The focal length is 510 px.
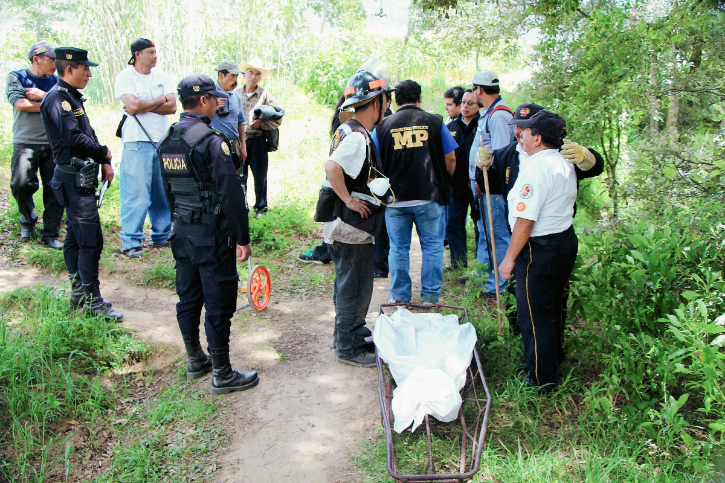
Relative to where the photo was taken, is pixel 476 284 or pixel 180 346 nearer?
pixel 180 346

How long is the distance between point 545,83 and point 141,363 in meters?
5.83

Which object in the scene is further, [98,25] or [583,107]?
[98,25]

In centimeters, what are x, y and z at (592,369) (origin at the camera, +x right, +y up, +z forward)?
(162, -90, 355)

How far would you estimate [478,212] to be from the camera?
5.09 m

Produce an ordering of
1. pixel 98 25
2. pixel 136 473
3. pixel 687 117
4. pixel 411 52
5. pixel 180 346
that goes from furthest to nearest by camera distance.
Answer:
pixel 411 52
pixel 98 25
pixel 687 117
pixel 180 346
pixel 136 473

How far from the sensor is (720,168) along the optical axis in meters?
2.65

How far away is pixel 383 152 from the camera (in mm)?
4344

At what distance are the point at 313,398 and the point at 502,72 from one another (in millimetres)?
22595

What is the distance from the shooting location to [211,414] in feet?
10.5

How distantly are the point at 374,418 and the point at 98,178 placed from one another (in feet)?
10.3

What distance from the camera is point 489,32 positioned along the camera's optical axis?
35.6 feet

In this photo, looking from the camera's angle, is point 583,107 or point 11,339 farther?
point 583,107

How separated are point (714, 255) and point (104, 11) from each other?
38.9ft

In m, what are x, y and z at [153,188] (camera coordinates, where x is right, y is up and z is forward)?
(-2.46, 0.62, 5.93)

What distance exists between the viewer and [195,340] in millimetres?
3598

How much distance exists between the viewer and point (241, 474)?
2.74 meters

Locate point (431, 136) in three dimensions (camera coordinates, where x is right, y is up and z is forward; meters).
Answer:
(0.58, 0.89, 4.25)

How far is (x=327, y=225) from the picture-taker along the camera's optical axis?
3.61 metres

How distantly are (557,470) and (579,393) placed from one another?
0.81m

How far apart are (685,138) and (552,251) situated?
201cm

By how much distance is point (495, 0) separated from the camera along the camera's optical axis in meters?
5.12

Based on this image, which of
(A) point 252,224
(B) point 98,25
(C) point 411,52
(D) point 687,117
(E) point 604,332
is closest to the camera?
(E) point 604,332
